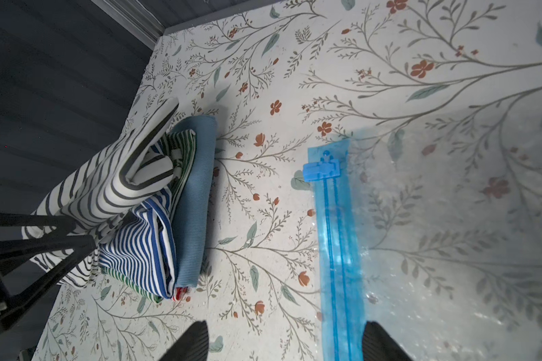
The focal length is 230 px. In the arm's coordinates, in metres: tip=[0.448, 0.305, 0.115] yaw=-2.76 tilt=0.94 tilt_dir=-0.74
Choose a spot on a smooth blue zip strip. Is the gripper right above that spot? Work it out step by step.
Smooth blue zip strip: pixel (338, 251)
Going straight down, the gripper lands at: (353, 318)
Error right in the picture ≈ -0.004 m
Error up in the picture ≈ 0.046 m
Picture right, in the arm's axes = (cos(yaw), sin(yaw)) = (cos(-2.76), sin(-2.76)) = (-0.928, -0.372)
Picture up, in the arm's axes = (-sin(yaw), cos(yaw)) = (0.372, -0.928)
Move = error right × picture right + error up × picture up = -0.004 × (-0.928, -0.372) + 0.046 × (0.372, -0.928) = (0.021, -0.041) m
Target = tip + move = (0.448, 0.305) + (0.021, -0.041) = (0.469, 0.264) m
Distance to move = √(0.021² + (-0.041)²) = 0.046 m
Lined up (within 0.02 m)? 0.046 ≥ 0.02, so no
